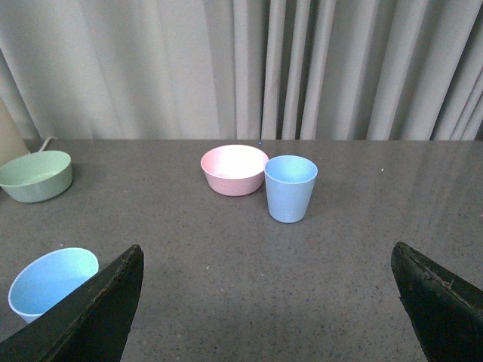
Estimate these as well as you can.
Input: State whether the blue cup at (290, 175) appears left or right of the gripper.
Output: right
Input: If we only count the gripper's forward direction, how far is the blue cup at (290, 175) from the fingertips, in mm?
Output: 346 millimeters
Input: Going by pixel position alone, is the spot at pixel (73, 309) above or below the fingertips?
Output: below
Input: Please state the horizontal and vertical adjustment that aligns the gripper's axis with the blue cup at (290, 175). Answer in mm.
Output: right 69 millimeters and down 157 millimeters
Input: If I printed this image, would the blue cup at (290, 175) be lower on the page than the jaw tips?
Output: no
